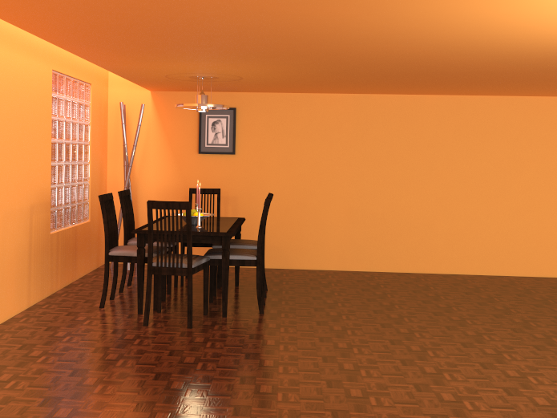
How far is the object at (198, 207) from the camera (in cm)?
508.0
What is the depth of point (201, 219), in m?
5.315
